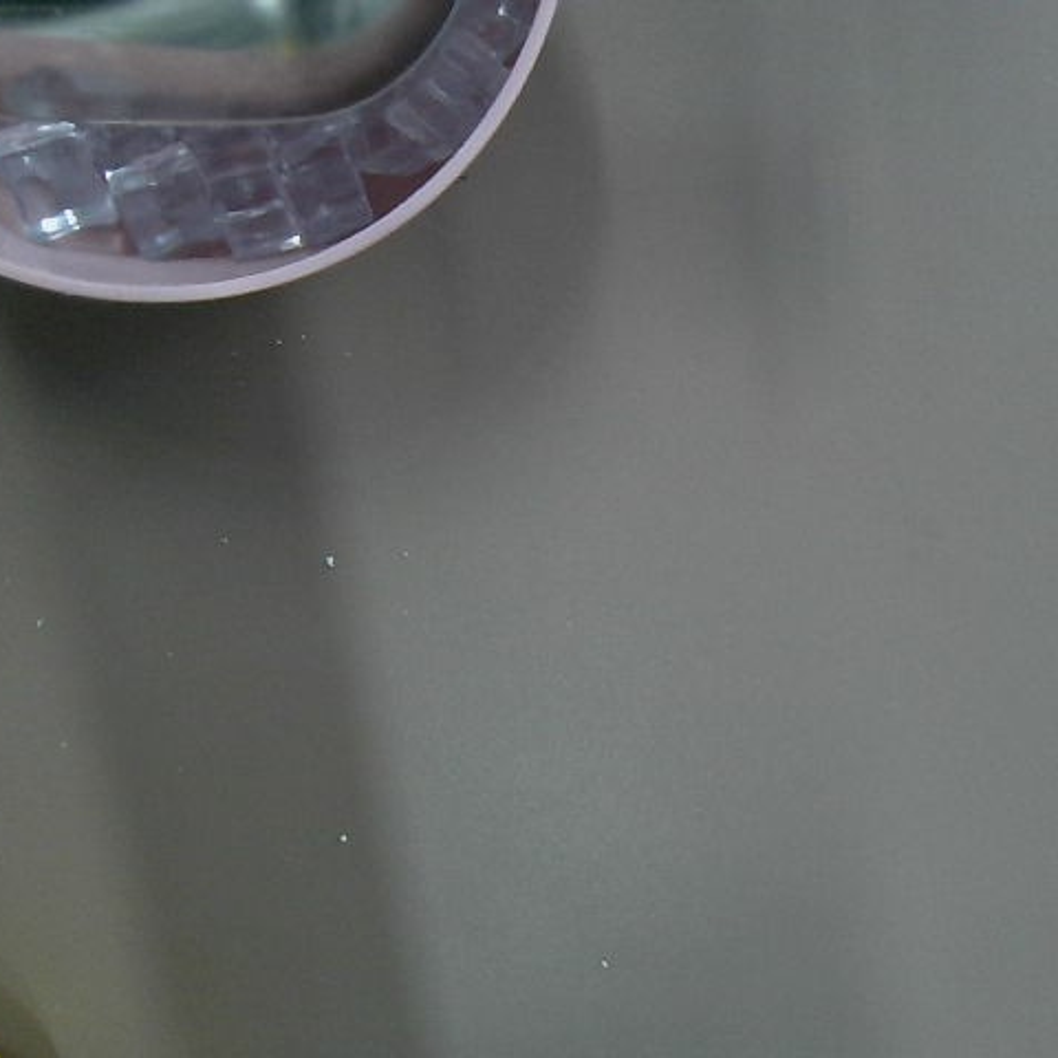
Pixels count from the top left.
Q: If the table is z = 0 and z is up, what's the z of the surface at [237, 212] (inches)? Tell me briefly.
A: The surface at [237, 212] is 2.0 in above the table.
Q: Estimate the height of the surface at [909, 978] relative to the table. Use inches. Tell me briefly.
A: Relative to the table, the height of the surface at [909, 978] is 0.0 in.
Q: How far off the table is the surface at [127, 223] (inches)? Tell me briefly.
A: Measured up from the table, the surface at [127, 223] is at 2.1 in.
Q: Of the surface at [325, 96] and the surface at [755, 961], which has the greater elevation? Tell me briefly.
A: Of the surface at [325, 96] and the surface at [755, 961], the surface at [325, 96] is higher.
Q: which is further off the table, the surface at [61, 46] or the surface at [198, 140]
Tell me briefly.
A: Of the surface at [61, 46] and the surface at [198, 140], the surface at [61, 46] is higher.
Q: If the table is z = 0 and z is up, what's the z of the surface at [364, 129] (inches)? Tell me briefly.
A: Measured up from the table, the surface at [364, 129] is at 2.3 in.
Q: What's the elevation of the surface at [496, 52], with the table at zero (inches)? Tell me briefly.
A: Relative to the table, the height of the surface at [496, 52] is 2.8 in.
